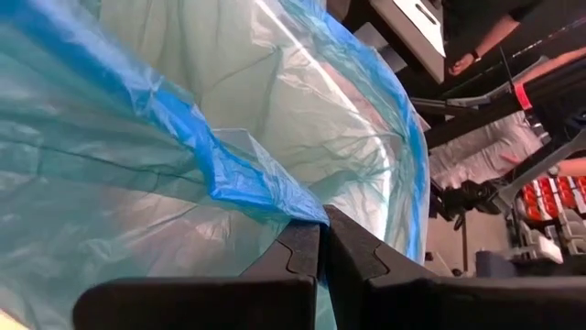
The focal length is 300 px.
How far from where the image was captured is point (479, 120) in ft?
1.929

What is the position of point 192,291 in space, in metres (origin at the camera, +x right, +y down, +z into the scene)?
(-0.012, 0.014, 0.034)

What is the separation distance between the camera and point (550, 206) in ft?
10.899

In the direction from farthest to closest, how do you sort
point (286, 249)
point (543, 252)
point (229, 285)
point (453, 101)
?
point (543, 252), point (453, 101), point (286, 249), point (229, 285)

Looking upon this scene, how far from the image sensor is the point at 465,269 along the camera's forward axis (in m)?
2.446

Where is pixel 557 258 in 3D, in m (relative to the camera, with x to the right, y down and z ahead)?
(1.491, 0.510, 1.674)

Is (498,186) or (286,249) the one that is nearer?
(286,249)

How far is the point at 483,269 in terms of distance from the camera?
5.681 ft

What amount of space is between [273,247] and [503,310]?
47 millimetres

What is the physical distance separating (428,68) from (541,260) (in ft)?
5.324

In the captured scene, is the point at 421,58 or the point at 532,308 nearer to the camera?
the point at 532,308

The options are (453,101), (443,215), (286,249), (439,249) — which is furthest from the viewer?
(439,249)

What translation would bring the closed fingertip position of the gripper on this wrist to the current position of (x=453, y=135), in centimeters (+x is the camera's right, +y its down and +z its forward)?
(32.7, -9.0, 52.0)

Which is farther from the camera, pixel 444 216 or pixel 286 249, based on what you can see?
pixel 444 216

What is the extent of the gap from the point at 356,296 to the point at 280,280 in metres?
0.039

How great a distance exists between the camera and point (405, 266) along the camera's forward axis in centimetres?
6.2

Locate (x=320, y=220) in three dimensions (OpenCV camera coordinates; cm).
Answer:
(0.8, 1.6, 9.0)

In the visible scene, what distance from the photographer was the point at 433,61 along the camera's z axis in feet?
3.195

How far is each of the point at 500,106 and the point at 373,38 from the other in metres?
0.520

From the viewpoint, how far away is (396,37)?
2.981 ft

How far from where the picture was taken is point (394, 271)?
6.0 cm

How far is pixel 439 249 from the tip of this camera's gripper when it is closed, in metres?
2.537

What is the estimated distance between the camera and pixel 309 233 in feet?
0.264

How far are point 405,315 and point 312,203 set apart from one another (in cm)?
5.6

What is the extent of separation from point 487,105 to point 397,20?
18.89 inches

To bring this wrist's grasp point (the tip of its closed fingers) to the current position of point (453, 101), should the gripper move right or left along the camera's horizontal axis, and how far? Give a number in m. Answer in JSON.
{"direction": "right", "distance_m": 0.310}

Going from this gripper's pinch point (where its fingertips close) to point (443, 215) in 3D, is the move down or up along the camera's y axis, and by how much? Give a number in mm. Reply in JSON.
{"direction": "down", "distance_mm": 114}
